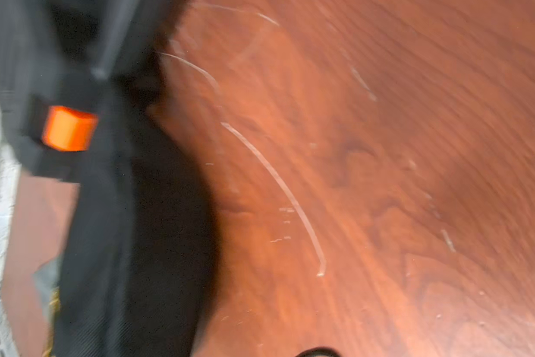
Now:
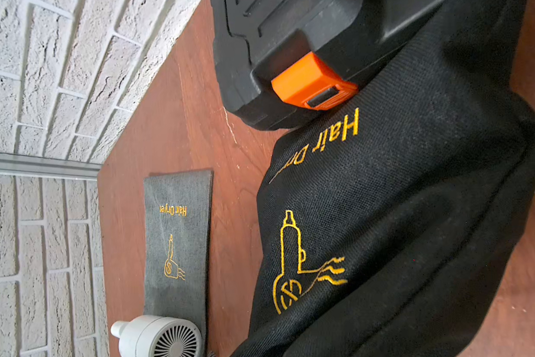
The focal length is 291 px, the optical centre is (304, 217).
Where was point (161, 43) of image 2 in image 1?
hidden
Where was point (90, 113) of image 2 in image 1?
out of view
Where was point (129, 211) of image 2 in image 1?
[34, 315]
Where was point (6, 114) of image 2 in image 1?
out of view
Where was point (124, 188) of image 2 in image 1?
[23, 294]
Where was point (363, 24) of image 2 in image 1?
[79, 71]
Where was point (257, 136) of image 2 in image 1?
hidden
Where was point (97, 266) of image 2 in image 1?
out of view
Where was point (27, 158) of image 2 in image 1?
out of view
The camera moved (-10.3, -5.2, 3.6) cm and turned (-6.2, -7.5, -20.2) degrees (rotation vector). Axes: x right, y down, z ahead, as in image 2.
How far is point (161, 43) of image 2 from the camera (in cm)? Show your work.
Same point in image 1: hidden, so can't triangulate
Depth by eye: about 46.6 cm
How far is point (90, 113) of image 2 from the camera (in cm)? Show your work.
Same point in image 1: out of view, so can't triangulate
Depth by eye: about 60.1 cm
